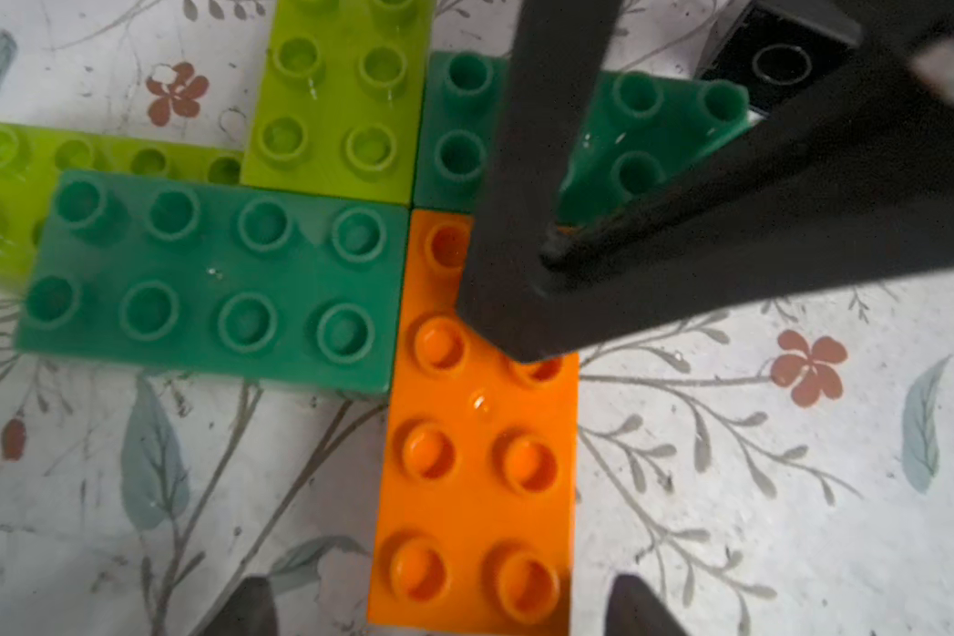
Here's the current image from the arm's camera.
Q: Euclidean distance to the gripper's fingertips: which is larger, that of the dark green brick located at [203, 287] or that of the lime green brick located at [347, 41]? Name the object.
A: The lime green brick
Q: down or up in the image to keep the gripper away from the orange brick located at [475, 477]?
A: Down
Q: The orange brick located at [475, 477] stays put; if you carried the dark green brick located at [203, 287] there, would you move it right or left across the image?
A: Right
